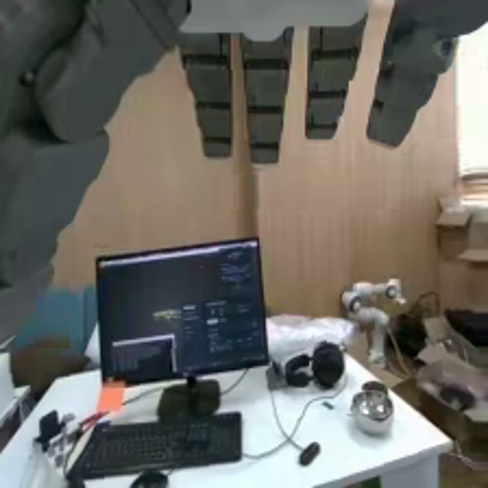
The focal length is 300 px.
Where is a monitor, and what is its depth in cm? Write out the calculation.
Pixel: (184, 312)
Edges: (101, 323), (263, 302)
Size in pixels = √((263 − 101)² + (323 − 302)²) = 163 px
True size ≈ 52.8 cm
Depth = focal length × true size / size in pixels = 300 × 52.8 / 163 = 97.2 cm
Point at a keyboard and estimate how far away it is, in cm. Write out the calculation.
Pixel: (216, 438)
Edges: (81, 453), (240, 439)
Size in pixels = √((240 − 81)² + (453 − 439)²) = 160 px
True size ≈ 42.9 cm
Depth = focal length × true size / size in pixels = 300 × 42.9 / 160 = 80.4 cm
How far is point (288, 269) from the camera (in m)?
2.746
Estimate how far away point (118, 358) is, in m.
0.954
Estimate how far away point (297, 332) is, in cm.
109.9
